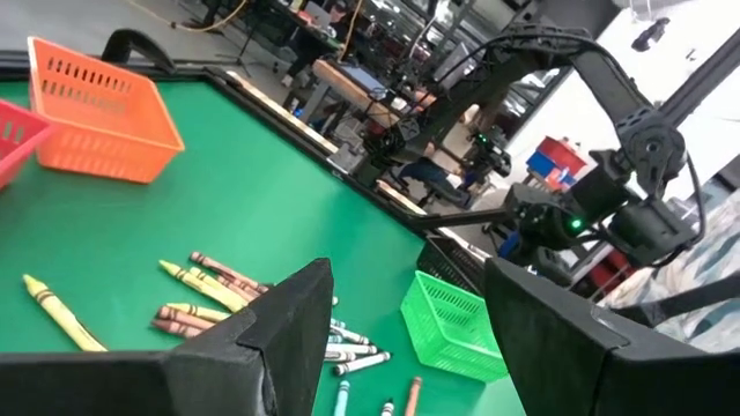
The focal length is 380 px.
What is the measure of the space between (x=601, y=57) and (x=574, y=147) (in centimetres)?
363.2

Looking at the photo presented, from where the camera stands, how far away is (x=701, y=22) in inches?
122.19

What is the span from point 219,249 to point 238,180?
146mm

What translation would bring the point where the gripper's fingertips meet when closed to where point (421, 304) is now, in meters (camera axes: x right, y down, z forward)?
(0.046, 0.091, 0.328)

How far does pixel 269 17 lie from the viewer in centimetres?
338.4

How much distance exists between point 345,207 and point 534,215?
0.29 metres

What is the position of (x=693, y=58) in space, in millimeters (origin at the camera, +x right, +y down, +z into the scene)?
(2700, -1286, 3125)

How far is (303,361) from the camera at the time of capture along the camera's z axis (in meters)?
0.08

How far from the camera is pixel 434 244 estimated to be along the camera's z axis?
587 mm

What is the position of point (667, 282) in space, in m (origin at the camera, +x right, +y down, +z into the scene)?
(1.488, 0.364, 1.870)

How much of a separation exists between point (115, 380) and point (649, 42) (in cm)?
434.4

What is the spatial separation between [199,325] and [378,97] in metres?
1.75

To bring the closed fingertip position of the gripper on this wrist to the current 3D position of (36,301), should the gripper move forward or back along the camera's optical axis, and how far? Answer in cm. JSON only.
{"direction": "forward", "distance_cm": 11.8}

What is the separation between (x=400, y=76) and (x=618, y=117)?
1451 mm

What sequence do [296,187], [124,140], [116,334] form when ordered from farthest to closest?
[296,187], [124,140], [116,334]

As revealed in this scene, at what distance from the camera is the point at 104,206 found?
0.32 metres

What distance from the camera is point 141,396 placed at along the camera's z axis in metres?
0.04

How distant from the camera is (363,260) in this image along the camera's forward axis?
0.52 m

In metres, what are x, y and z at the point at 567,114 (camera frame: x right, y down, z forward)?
(1.945, -0.961, 3.733)

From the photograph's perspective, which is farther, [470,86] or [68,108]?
[470,86]

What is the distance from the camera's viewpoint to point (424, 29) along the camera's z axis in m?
3.54

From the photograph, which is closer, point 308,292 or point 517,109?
point 308,292

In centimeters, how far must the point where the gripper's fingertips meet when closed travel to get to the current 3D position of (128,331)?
23.2

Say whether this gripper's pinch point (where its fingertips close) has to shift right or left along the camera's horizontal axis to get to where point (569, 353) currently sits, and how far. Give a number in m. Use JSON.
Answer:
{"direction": "right", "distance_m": 0.025}

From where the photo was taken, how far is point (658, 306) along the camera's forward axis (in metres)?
0.70

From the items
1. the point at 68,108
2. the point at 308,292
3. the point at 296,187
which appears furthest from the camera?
the point at 296,187

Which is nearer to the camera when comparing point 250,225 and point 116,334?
point 116,334
